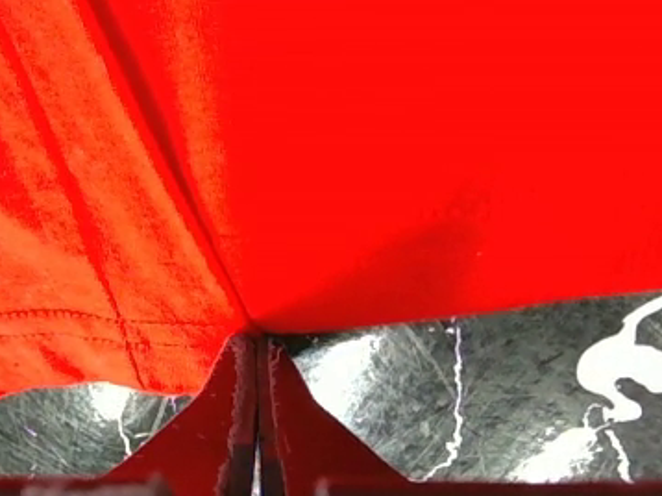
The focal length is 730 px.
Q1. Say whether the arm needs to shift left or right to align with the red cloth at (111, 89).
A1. left

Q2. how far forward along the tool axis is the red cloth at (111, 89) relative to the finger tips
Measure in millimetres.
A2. 23 mm

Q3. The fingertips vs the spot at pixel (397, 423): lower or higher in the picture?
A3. higher

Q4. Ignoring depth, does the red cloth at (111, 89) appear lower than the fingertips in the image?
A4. no

